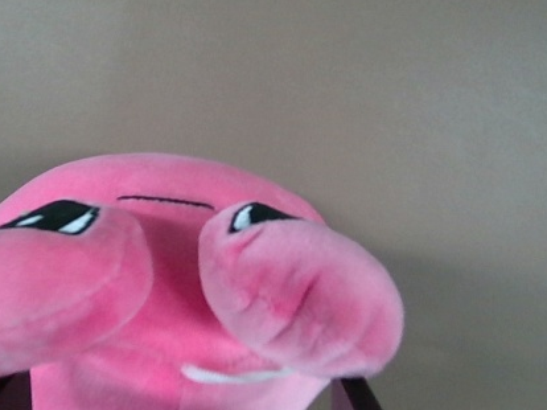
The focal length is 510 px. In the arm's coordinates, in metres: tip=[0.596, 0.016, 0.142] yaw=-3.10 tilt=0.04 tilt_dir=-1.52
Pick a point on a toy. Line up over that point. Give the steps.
Toy: pixel (180, 303)
Going straight down, the gripper lands at: (191, 335)
Error right in the picture ~ -0.004 m
Error up in the picture ~ 0.012 m
Picture right, in the arm's axes = (cos(yaw), sin(yaw)) = (cos(-3.10), sin(-3.10)) = (-0.999, -0.042)
Picture up, in the arm's axes = (-sin(yaw), cos(yaw)) = (0.042, -0.999)
Move = error right * picture right + error up * picture up = -0.004 * (-0.999, -0.042) + 0.012 * (0.042, -0.999) = (0.005, -0.012) m
Target = tip + move = (0.596, 0.016) + (0.005, -0.012) = (0.601, 0.004) m
Length of the move = sqrt(0.005**2 + (-0.012)**2) = 0.013 m
Lined up already (within 0.02 m)? 0.013 < 0.02, so yes
